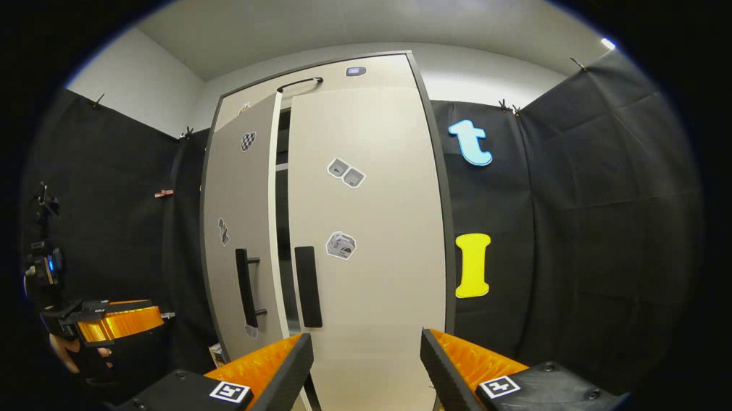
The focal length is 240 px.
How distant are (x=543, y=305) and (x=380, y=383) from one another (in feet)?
3.119

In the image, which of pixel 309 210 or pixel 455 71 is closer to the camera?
pixel 309 210

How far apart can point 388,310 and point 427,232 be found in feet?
0.576

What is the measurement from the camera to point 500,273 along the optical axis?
940 millimetres

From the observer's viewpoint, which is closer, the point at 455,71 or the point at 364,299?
the point at 364,299

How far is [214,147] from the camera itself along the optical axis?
48.1cm

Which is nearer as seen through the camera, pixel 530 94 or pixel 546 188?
pixel 546 188

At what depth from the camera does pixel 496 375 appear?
0.065 meters

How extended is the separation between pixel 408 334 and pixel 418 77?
61.4cm

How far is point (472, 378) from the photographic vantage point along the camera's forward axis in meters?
0.068

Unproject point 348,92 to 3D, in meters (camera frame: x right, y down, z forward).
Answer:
(-0.036, -0.288, 0.463)

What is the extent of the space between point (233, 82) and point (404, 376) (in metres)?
2.330

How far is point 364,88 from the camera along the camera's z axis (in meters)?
0.460

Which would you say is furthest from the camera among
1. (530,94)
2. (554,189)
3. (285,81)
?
(530,94)

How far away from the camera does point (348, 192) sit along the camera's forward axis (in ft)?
1.402

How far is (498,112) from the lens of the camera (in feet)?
3.618

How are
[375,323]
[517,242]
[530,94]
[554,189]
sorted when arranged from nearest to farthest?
1. [375,323]
2. [554,189]
3. [517,242]
4. [530,94]

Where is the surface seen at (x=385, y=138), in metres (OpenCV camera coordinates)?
(0.039, -0.150, 0.437)

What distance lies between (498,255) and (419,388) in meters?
0.830

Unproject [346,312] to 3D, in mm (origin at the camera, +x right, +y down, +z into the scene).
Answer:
(-37, 224, 388)

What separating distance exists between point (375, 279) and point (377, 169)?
8.99 inches

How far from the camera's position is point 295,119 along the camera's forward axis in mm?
471

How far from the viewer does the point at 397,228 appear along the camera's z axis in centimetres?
40.4
